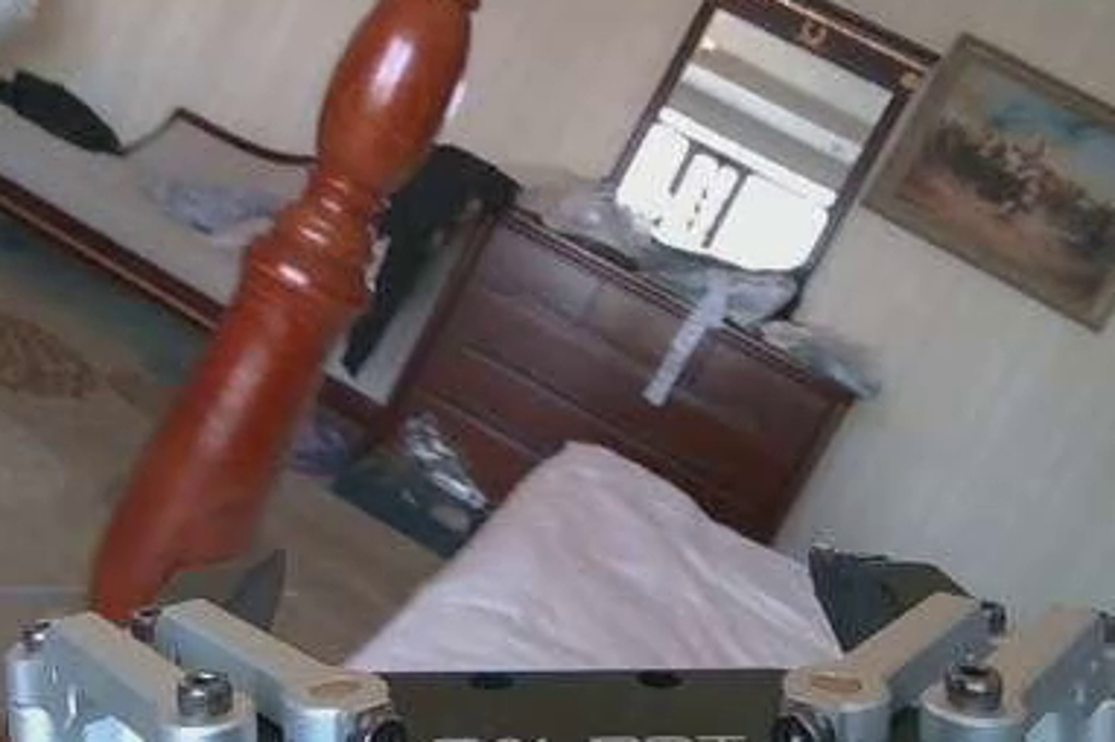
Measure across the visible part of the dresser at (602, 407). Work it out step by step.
True span ~ 110.3 cm
Edges: (443, 322), (788, 508)
Span in pixels = sqrt((788 - 443)**2 + (508 - 322)**2) = 392 px
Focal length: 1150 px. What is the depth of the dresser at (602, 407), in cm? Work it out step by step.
Distance from the camera = focal length * true span / span in pixels = 1150 * 110.3 / 392 = 323.6 cm
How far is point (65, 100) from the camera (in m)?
3.850
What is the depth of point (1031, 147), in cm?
351.3
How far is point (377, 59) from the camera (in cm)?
72.4
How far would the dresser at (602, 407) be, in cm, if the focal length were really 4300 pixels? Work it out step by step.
Distance from the camera = focal length * true span / span in pixels = 4300 * 110.3 / 392 = 1209.9 cm
